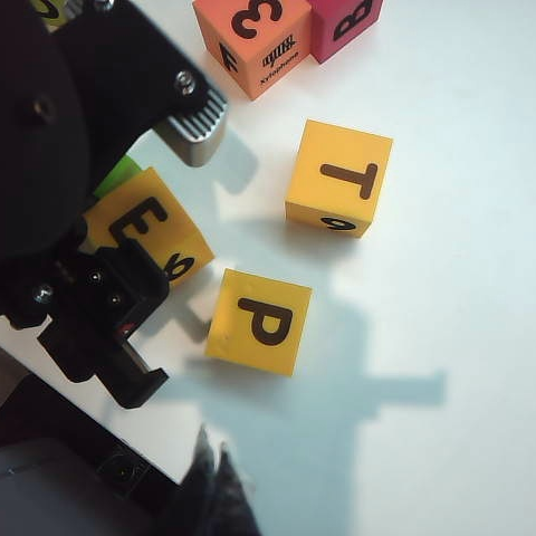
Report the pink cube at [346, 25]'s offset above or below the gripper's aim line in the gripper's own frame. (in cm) 4.3 cm up
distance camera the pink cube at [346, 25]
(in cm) ~32.4 cm
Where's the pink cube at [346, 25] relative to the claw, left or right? right
